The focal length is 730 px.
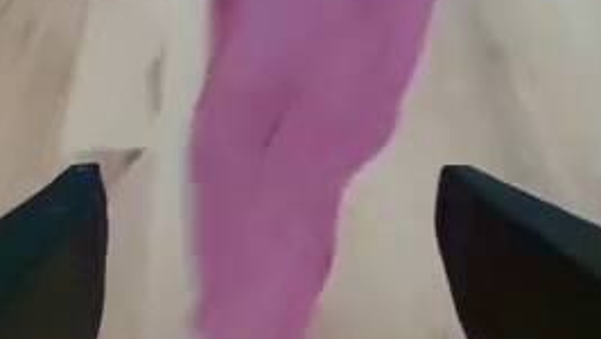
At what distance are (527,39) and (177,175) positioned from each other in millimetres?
194

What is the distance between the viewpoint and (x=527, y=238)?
0.087 m

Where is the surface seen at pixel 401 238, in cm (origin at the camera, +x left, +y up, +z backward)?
(-3.9, -2.6, -30.4)

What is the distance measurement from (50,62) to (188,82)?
7.4 cm

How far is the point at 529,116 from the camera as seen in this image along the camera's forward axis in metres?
0.350

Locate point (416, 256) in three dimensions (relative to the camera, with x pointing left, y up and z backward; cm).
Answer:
(-4.4, -3.3, -29.9)

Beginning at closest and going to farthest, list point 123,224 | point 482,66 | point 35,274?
point 35,274, point 123,224, point 482,66

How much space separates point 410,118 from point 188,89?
0.105 metres

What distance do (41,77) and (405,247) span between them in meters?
0.193

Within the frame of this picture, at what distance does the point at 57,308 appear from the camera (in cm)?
8.0

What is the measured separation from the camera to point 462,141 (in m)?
0.339

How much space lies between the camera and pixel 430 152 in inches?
13.10

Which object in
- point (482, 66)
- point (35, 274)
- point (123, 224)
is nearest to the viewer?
point (35, 274)

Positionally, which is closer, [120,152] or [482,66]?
[120,152]

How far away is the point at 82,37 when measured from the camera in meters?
0.373

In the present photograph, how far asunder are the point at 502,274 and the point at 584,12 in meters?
0.345

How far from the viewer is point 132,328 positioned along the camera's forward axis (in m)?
0.273

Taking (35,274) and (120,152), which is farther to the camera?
(120,152)

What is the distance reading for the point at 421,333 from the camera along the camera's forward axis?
0.279 metres

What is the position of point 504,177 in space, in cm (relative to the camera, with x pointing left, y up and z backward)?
(-8.6, -0.2, -32.7)

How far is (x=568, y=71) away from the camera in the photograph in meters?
0.371
